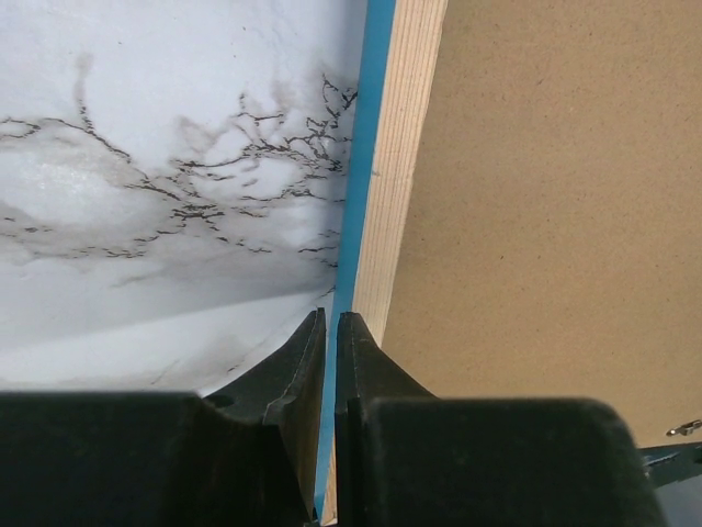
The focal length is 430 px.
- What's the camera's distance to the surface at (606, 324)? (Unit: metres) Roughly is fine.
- 0.20 m or so.
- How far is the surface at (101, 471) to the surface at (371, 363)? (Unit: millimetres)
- About 69 mm, straight-line.
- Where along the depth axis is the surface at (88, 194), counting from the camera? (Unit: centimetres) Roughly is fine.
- Looks like 12 cm.
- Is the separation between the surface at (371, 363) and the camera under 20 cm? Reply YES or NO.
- YES
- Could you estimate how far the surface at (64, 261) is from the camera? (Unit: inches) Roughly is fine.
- The surface at (64, 261) sits about 5 in away.
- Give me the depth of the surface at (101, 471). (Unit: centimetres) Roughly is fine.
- Looks like 3 cm.
